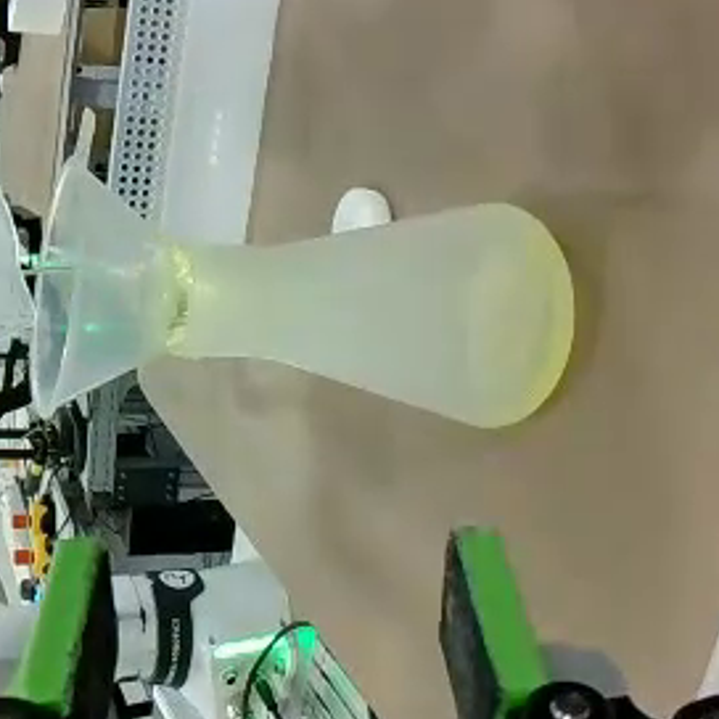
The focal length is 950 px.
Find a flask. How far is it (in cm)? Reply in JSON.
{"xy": [376, 307], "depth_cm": 37.7}
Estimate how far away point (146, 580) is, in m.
0.965
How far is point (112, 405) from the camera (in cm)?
206.7
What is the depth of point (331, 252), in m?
0.382
